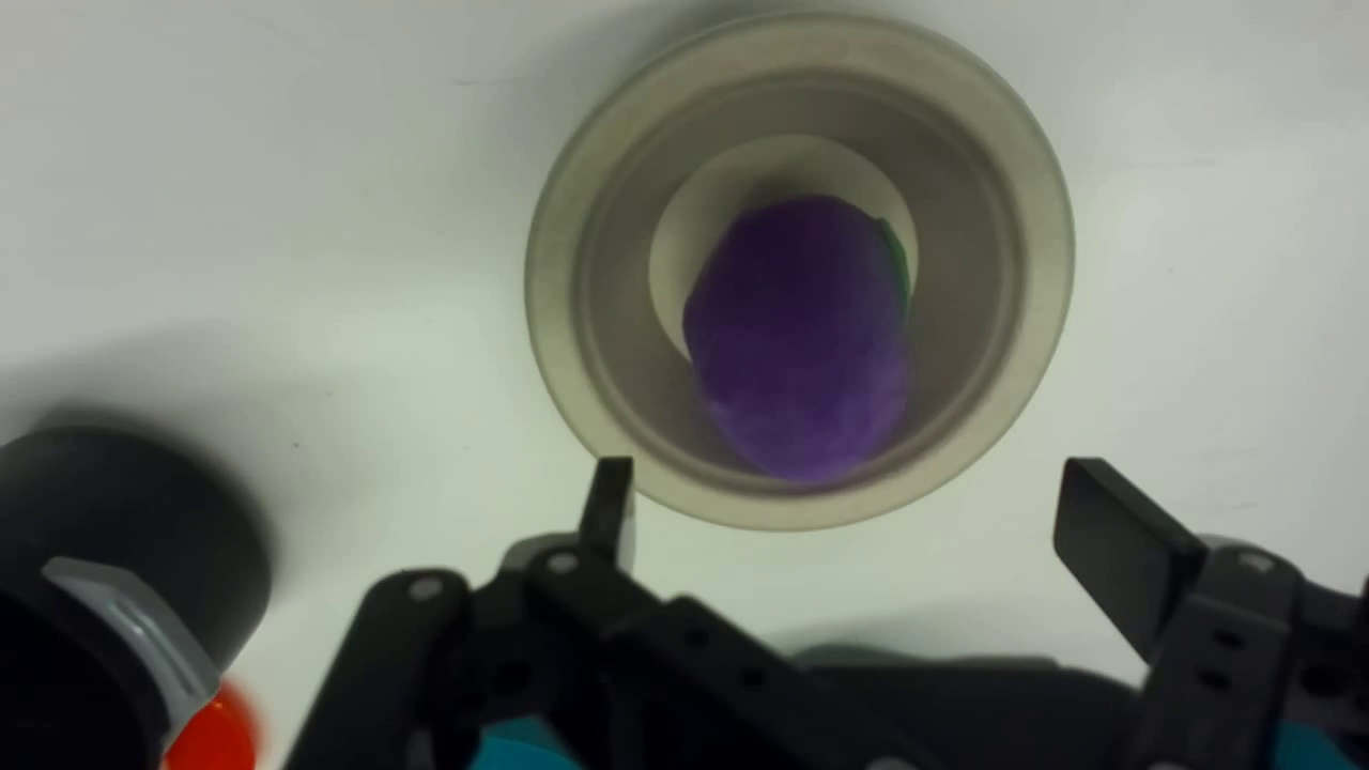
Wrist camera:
Camera-frame coordinates of the purple plushie (x right, y down, z forward), in mm?
Answer:
(28, -22, 205)
